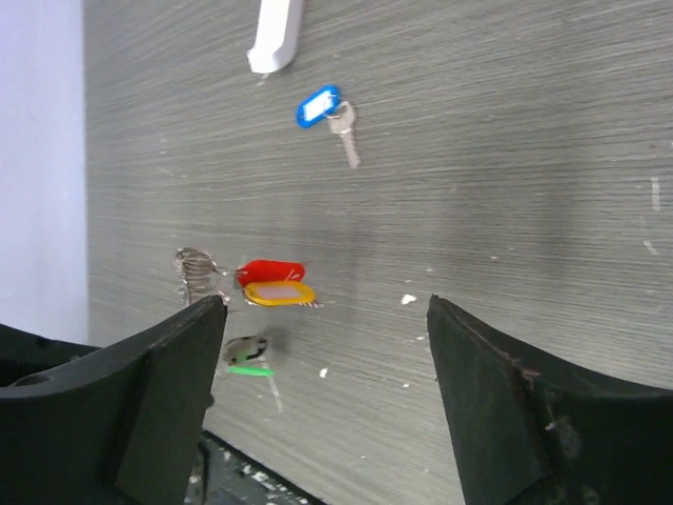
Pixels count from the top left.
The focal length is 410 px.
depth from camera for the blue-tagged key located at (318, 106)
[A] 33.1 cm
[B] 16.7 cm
[A]
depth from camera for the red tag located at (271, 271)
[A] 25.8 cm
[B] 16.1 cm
[A]
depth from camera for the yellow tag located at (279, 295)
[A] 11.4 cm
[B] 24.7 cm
[B]
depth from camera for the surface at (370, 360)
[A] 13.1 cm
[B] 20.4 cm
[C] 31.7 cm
[C]
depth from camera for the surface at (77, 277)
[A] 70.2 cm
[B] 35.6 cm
[A]
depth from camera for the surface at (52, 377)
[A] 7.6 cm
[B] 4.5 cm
[A]
